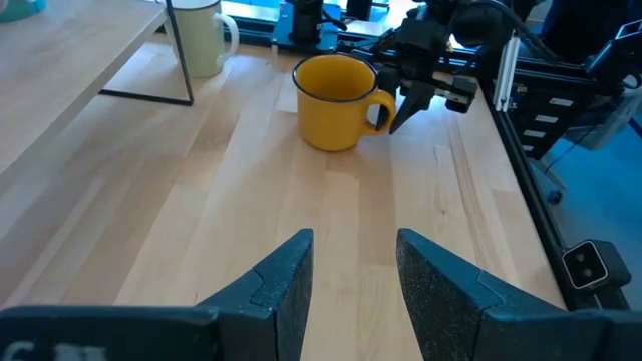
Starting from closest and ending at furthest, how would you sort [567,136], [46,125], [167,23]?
[46,125] → [167,23] → [567,136]

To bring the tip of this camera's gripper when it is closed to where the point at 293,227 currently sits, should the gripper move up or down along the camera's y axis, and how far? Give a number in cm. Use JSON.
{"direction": "down", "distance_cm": 3.3}

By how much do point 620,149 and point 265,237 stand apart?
8.097 feet

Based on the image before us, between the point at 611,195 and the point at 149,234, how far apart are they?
216.7cm

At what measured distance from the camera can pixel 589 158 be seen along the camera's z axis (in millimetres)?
1865

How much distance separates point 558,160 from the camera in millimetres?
1811

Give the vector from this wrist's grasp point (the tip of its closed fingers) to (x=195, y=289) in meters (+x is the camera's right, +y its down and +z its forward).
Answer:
(-0.142, 0.089, 0.222)

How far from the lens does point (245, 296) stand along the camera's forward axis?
62 millimetres

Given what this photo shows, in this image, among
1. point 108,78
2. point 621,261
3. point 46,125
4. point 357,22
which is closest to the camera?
point 46,125

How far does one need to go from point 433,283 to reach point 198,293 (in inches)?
12.18

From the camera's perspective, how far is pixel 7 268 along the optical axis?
32.5 cm

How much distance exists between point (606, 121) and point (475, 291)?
1.65 metres

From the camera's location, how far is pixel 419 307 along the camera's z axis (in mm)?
86

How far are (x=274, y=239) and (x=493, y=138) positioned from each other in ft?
1.32

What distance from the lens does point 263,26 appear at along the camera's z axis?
2.198ft

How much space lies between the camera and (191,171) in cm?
42.8

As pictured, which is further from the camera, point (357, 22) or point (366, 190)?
point (357, 22)

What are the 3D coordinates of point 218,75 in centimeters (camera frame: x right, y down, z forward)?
(-18.7, -19.1, 57.3)

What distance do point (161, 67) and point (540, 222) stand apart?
64.8 centimetres

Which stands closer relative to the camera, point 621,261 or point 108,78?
point 108,78

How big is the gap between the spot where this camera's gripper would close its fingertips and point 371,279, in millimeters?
267

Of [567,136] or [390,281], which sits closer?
[390,281]

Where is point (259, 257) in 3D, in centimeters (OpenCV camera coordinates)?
(-7.2, 8.2, 36.2)

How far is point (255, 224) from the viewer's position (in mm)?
388

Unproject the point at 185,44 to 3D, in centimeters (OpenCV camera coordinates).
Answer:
(-21.5, -21.5, 49.9)

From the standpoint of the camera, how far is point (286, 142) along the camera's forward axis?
1.580 feet

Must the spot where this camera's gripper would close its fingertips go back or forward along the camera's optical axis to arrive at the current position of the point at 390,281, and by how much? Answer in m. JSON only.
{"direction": "forward", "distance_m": 0.250}
